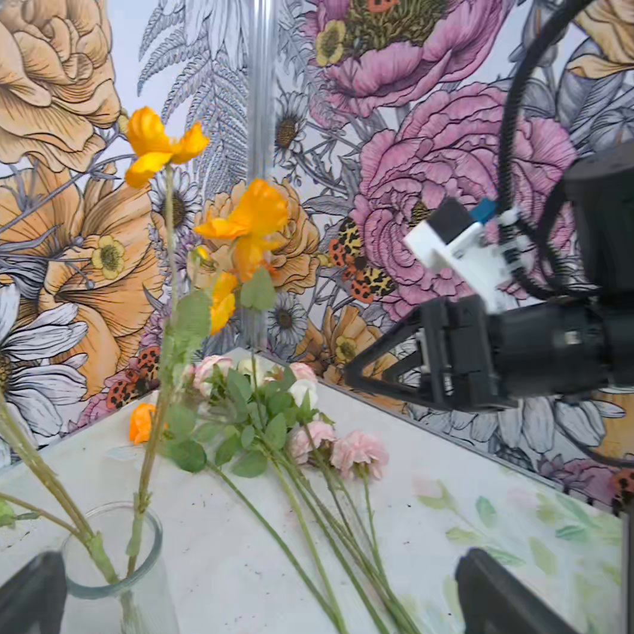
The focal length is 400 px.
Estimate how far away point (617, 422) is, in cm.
58.2
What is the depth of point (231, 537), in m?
0.502
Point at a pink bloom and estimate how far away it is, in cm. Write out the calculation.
Position in the image: (358, 452)
Endpoints: (332, 454), (387, 454)
Apparent size = 387 − 332 = 55 px
Actual size ≈ 7.6 cm
Depth = focal length × actual size / apparent size = 400 × 7.6 / 55 = 55.3 cm
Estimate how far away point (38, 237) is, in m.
0.559
